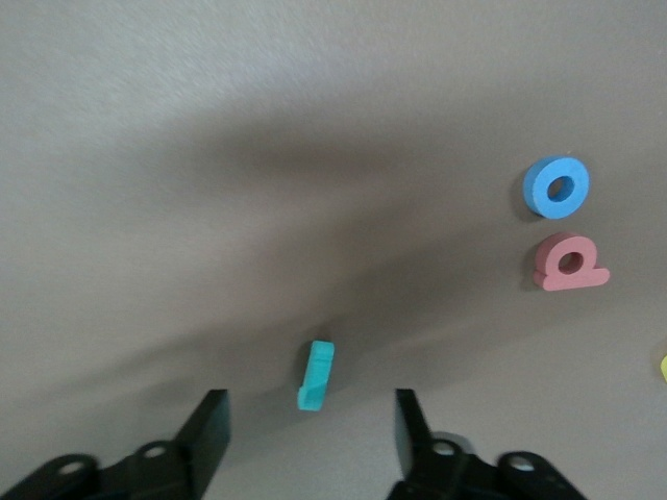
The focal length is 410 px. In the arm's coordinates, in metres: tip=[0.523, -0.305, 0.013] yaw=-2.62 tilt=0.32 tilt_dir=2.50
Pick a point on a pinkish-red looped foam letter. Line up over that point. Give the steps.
Pinkish-red looped foam letter: pixel (579, 273)
Going straight down, the gripper lands at: (309, 388)
Offset right in the image ≈ 0.123 m
Offset up in the image ≈ 0.043 m
Image right, in the arm's axes = (cos(yaw), sin(yaw)) = (cos(-2.62), sin(-2.62)) = (-0.867, -0.498)
Image up, in the arm's axes = (-sin(yaw), cos(yaw)) = (0.498, -0.867)
Move = offset right * image right + offset up * image up = 0.123 * (-0.867, -0.498) + 0.043 * (0.498, -0.867) = (-0.085, -0.099) m
Goal = tip + move = (0.523, -0.305) + (-0.085, -0.099) = (0.438, -0.404) m
Length of the move = sqrt((-0.085)^2 + (-0.099)^2) = 0.130 m
Already lined up (within 0.02 m)? 0.130 >= 0.02, so no
